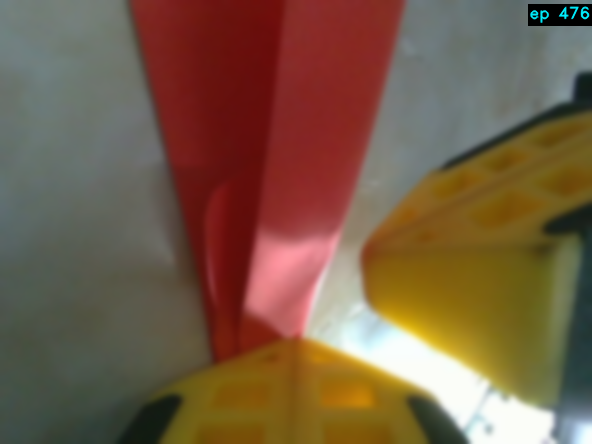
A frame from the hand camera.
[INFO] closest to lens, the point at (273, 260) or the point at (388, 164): the point at (273, 260)
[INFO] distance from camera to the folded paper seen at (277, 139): 0.073 m
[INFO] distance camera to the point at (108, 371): 0.063 m
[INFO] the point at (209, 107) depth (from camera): 0.062 m
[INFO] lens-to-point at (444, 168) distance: 0.096 m
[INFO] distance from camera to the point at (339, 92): 0.081 m
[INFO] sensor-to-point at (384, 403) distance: 0.062 m
